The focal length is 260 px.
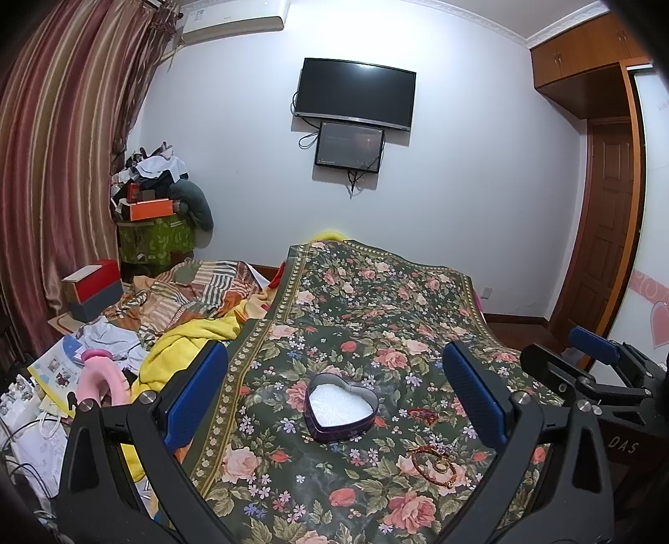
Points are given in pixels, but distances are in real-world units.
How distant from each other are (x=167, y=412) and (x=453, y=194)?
71.13 inches

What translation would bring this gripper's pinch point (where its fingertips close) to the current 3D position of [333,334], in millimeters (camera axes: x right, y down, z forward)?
(-4, 87, 345)

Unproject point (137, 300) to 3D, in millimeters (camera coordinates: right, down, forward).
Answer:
(-683, 106, 687)

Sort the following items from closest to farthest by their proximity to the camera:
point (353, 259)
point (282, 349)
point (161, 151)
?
point (282, 349) < point (353, 259) < point (161, 151)

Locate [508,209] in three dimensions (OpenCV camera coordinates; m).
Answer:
(1.282, -0.447, 1.560)

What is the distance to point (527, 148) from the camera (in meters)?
1.40

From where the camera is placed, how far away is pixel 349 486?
0.21 meters

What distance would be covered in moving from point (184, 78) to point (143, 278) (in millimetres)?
1633

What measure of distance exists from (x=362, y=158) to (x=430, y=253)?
2.590ft

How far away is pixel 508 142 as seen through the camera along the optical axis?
140.0 centimetres

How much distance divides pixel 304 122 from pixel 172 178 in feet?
2.95

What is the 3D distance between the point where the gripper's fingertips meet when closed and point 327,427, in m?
0.20

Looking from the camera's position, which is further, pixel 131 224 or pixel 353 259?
pixel 131 224

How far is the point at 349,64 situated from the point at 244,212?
1.22 meters

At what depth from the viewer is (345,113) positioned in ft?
4.47

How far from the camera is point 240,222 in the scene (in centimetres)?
166.8

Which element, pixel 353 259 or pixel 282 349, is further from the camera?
pixel 353 259

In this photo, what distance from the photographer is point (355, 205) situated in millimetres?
1618

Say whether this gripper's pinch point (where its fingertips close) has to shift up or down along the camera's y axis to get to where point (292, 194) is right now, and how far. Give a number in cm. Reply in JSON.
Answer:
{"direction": "up", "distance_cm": 52.3}

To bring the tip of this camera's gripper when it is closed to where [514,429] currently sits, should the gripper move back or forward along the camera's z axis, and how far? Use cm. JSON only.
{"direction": "back", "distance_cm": 7.8}

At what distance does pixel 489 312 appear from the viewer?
1.85 metres

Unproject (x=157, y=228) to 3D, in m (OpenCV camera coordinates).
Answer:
(-1.039, -0.239, 1.223)

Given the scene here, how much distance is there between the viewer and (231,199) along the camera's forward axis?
161.4 centimetres

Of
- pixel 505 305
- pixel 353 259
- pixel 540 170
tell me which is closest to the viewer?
pixel 353 259

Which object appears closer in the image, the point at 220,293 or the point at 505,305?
the point at 220,293

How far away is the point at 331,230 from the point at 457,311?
1031 mm

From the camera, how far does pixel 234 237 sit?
1.70 metres
